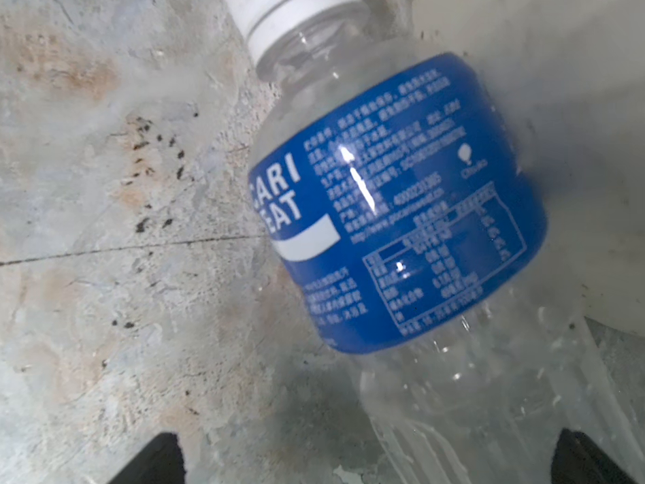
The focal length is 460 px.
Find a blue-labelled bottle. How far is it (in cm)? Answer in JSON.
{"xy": [394, 199], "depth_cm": 8.9}
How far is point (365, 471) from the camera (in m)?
0.143
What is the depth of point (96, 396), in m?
0.125
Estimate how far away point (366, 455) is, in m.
0.144
